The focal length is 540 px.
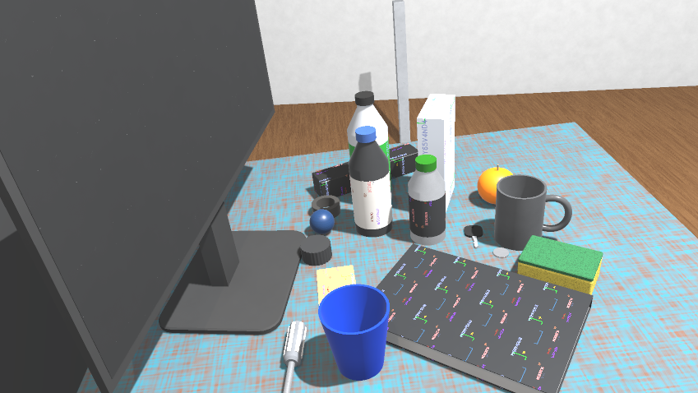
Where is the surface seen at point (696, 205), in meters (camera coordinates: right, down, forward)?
(1.532, 0.038, 2.407)

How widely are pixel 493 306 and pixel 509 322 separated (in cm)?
3.1

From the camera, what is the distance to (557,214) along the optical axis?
33.53 inches

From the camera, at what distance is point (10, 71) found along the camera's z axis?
1.188ft

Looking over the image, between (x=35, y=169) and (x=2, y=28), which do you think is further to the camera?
(x=35, y=169)

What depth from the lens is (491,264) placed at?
0.767 metres

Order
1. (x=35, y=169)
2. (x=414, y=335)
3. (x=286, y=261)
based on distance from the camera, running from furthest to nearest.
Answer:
1. (x=286, y=261)
2. (x=414, y=335)
3. (x=35, y=169)

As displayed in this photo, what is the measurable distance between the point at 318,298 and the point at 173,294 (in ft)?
0.683

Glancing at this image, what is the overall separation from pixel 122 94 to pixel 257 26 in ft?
1.452

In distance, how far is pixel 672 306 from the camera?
0.667 metres

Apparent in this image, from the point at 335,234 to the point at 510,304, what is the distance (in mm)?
304

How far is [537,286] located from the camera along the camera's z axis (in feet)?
2.261

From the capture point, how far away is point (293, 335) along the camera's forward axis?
2.160ft

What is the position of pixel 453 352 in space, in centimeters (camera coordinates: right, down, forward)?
(11.8, 17.6, 61.2)

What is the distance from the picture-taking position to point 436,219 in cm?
79.6

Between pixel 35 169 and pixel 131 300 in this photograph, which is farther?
pixel 131 300

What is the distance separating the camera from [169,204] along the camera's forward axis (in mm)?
579

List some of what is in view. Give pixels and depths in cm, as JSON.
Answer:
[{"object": "bottle", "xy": [370, 185], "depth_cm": 79.9}, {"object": "cap", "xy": [316, 250], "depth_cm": 79.5}, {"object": "box", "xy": [439, 136], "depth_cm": 80.5}]
